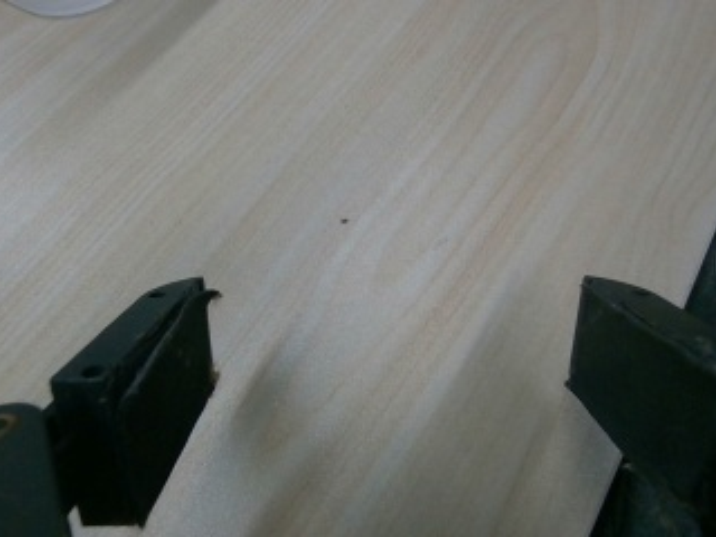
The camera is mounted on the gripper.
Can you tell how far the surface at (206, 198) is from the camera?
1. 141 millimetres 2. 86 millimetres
1.
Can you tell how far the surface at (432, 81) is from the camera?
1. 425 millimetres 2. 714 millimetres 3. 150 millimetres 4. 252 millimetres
3.
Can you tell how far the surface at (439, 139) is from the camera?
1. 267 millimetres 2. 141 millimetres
2.
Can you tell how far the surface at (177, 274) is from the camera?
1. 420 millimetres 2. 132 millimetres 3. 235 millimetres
2.
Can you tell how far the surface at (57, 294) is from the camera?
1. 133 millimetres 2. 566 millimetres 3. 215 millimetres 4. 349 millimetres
1.
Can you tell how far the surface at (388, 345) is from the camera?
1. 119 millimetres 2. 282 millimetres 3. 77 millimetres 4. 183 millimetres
1.
